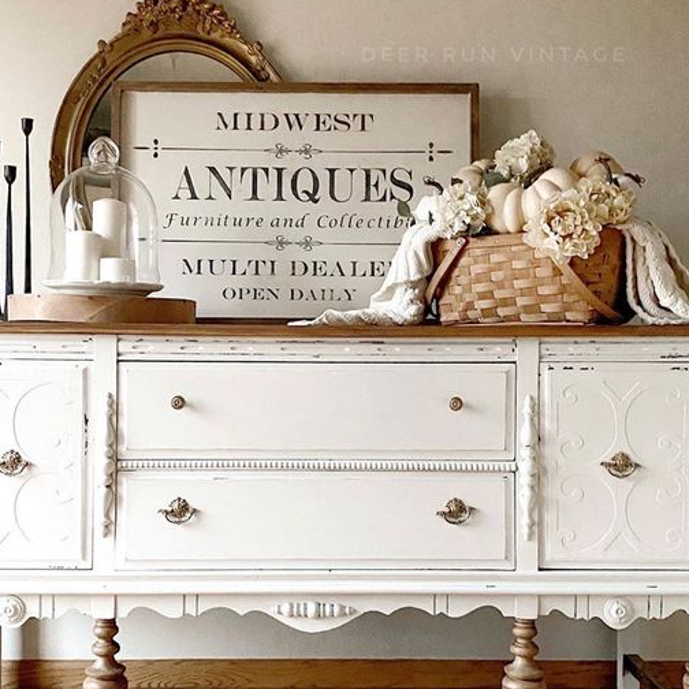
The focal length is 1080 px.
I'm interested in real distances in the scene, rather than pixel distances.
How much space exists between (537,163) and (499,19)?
24.2 inches

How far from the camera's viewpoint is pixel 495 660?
270 centimetres

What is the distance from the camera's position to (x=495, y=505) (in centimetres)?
209

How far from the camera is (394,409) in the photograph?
81.9 inches

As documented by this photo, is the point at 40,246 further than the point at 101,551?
Yes

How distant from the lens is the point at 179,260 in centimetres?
263

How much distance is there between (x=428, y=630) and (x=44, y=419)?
117 centimetres

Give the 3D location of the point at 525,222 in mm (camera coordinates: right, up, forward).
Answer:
(361, 243, 2165)

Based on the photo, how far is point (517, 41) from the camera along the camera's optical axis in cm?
269

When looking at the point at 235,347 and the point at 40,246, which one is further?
the point at 40,246

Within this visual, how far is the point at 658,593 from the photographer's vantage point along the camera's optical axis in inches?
82.8

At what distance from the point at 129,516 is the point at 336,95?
1176 millimetres

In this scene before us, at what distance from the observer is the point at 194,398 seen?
2.07m

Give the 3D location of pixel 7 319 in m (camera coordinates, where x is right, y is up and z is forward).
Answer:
(-0.74, 0.06, 2.35)

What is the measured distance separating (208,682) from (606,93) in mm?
1772

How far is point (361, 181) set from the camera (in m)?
2.65

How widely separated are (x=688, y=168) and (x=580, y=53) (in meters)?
0.39

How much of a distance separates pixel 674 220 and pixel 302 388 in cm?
116

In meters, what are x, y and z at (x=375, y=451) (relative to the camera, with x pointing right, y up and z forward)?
(0.06, -0.21, 2.08)

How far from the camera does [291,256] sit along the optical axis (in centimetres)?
265

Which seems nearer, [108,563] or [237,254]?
[108,563]
